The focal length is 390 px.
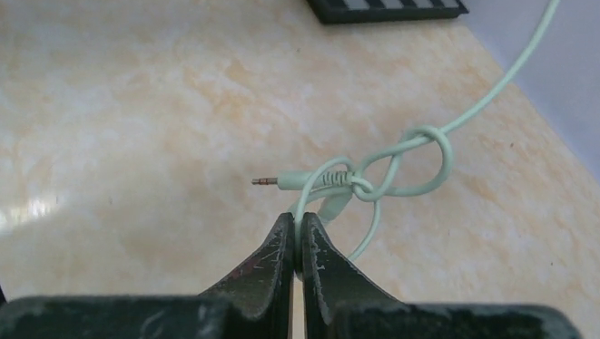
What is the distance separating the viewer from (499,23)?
2.133 ft

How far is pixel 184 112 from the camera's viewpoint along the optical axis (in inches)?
14.25

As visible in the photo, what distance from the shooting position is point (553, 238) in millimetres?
482

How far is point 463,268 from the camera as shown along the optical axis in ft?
1.317

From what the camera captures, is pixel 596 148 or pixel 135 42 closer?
pixel 135 42

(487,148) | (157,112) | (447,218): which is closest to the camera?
(157,112)

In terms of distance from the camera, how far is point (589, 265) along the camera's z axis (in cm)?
48.6

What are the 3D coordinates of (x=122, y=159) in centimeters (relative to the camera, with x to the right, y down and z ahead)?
(-14.3, -0.8, 31.8)

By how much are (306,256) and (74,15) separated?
0.377 meters

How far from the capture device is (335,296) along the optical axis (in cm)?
7.5

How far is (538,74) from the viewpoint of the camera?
0.631m

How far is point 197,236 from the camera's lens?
1.024ft

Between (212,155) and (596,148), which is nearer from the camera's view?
(212,155)

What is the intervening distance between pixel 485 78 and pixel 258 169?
0.435 meters

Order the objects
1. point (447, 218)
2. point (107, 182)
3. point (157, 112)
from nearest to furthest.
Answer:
point (107, 182), point (157, 112), point (447, 218)

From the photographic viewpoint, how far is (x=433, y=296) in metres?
0.372

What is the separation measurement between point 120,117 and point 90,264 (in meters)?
0.126

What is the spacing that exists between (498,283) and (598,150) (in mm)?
356

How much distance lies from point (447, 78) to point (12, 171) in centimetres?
52.2

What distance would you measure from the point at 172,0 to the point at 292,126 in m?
0.191

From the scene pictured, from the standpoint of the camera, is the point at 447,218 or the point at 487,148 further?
the point at 487,148

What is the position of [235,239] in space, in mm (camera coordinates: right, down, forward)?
(-52, 57, 322)

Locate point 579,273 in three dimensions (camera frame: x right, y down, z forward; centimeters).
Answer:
(34.5, 12.8, 47.1)
